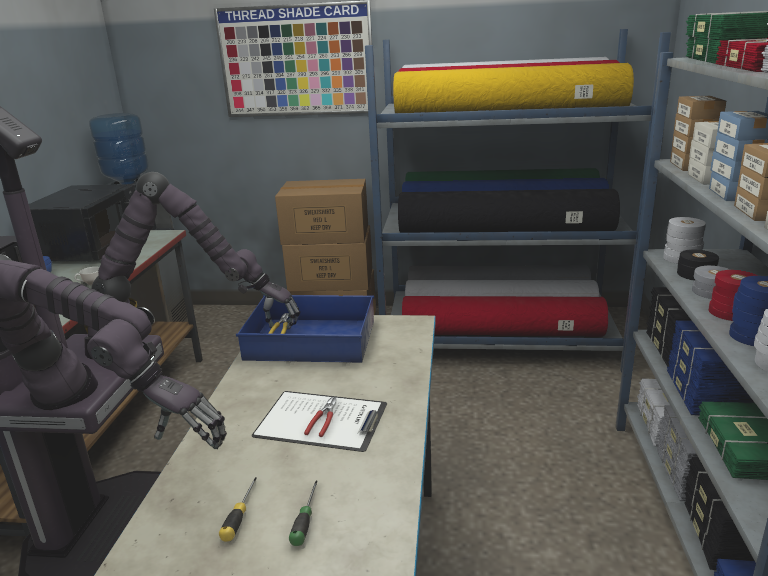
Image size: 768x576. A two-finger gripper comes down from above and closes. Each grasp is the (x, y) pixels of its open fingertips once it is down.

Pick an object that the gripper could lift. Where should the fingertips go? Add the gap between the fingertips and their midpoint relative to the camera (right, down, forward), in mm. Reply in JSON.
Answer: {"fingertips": [[216, 529], [248, 530]], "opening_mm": 70, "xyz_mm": [-328, 522, 1356]}

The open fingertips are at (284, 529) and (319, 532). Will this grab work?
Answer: Yes

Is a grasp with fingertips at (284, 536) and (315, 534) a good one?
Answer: Yes

